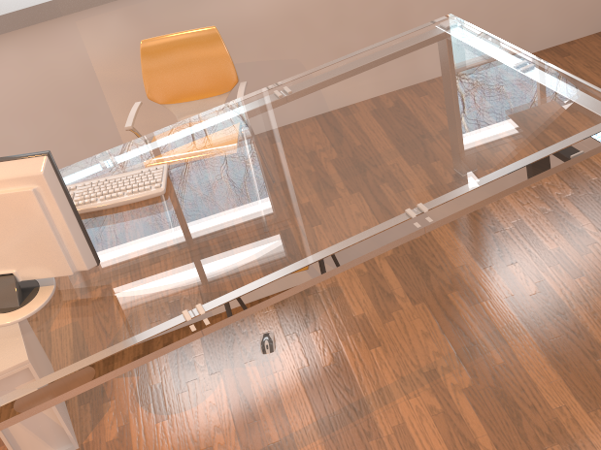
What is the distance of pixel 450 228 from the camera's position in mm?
3546

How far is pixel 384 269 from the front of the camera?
11.2ft

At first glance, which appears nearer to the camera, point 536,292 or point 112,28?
point 536,292

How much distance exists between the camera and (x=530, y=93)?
9.18 feet

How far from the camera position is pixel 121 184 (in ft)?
9.29

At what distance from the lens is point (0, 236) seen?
7.73 ft

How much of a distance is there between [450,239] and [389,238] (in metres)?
1.16

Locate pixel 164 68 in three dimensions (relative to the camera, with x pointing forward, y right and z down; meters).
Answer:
(3.71, -0.58, -0.67)

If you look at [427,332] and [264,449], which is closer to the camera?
[264,449]

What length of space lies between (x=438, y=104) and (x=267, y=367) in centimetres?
111

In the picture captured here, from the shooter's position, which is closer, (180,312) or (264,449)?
(180,312)

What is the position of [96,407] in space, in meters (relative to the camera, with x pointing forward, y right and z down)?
(3.14, -0.74, 0.67)

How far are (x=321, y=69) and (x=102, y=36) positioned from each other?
1.28m

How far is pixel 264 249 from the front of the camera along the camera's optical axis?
7.93 ft

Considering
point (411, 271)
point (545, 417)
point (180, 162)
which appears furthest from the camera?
point (411, 271)

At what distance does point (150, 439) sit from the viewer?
2.95 metres

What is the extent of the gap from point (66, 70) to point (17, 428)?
6.06 feet

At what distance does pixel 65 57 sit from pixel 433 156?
2.14 meters

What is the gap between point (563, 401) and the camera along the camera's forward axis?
8.85 feet

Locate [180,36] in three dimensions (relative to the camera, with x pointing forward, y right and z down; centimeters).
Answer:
(365, -50, -79)

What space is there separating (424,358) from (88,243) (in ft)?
4.08

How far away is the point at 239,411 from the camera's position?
9.74 feet

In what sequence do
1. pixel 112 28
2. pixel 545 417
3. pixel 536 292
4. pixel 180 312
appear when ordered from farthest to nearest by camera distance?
pixel 112 28, pixel 536 292, pixel 545 417, pixel 180 312
